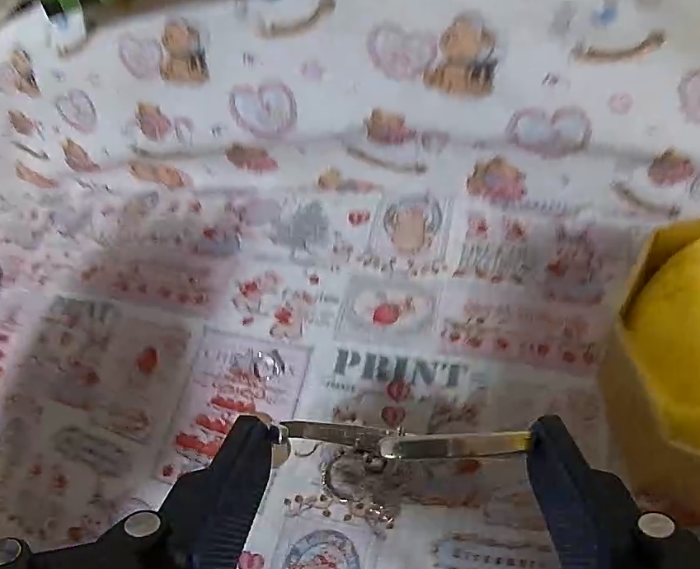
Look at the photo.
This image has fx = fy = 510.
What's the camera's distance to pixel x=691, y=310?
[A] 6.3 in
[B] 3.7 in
A
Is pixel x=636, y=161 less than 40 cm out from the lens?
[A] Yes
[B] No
A
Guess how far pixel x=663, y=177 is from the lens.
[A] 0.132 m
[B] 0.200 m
B
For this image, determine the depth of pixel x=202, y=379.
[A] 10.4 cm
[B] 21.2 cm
B
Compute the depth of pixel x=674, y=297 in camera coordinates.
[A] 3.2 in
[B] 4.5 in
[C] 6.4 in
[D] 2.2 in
C
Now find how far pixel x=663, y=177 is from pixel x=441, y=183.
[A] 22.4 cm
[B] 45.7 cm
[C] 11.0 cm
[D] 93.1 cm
C
